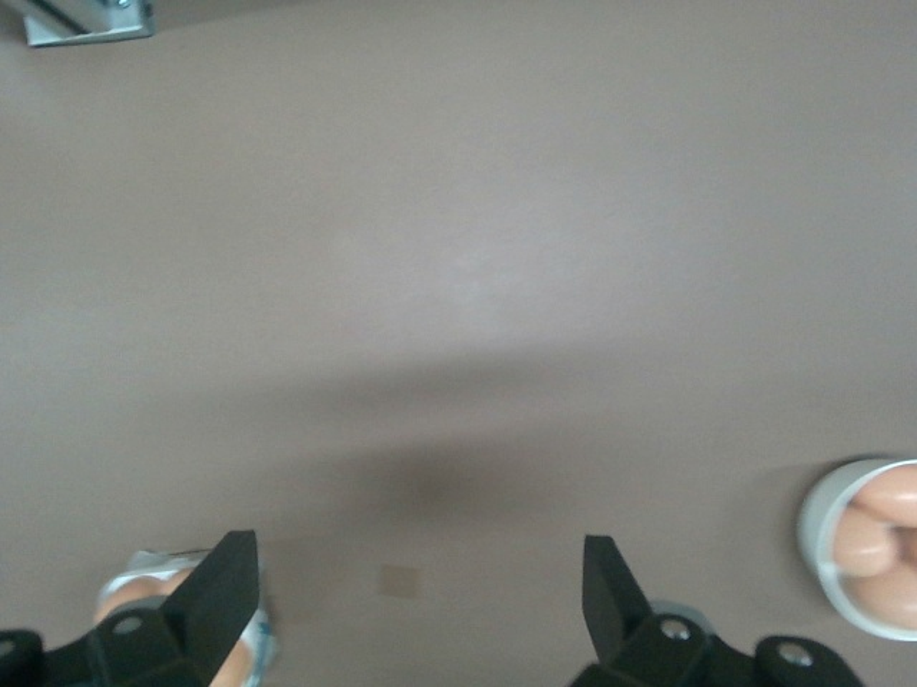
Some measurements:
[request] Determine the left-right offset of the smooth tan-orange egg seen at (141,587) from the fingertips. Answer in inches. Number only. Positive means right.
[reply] -8.1
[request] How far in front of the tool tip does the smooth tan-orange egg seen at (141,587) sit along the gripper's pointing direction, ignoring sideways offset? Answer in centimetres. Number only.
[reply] 19.7
